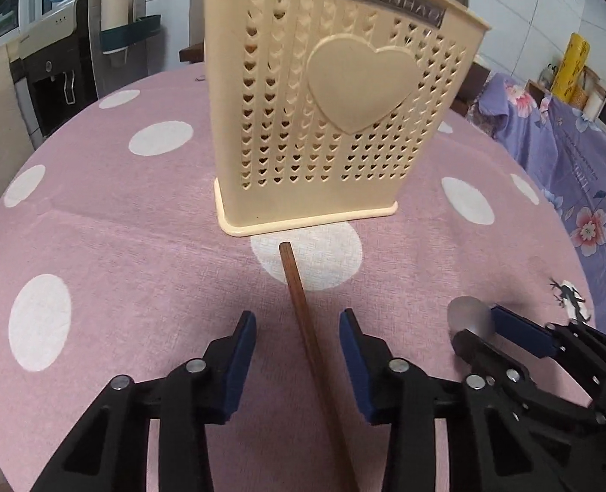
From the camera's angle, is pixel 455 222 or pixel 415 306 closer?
pixel 415 306

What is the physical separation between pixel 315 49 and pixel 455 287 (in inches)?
6.46

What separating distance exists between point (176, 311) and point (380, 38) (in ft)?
0.528

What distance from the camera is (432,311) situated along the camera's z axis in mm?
146

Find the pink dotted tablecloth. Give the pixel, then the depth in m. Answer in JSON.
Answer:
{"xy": [126, 228], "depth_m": 0.150}

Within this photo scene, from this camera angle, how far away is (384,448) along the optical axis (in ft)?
0.312

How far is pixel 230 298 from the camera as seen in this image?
0.440 feet

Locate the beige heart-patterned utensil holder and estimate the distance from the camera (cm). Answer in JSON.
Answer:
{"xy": [332, 125], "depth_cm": 11.5}

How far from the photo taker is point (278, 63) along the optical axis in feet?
0.268

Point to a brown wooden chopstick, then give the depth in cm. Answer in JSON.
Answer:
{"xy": [298, 292], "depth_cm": 13.7}

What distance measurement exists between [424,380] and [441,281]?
110 millimetres

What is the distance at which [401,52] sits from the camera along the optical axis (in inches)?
3.37

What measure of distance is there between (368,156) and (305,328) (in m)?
0.099

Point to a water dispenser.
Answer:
(58, 69)

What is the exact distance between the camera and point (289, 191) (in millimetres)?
145

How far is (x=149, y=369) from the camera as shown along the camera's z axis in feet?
0.337

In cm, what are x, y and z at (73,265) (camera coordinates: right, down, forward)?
(-15.3, 1.2, 12.5)

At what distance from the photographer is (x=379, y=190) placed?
0.549ft

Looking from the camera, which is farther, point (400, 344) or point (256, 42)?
point (400, 344)

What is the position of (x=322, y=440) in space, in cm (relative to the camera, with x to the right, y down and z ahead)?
(0.9, 8.9, 9.6)

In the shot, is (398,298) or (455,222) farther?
(455,222)
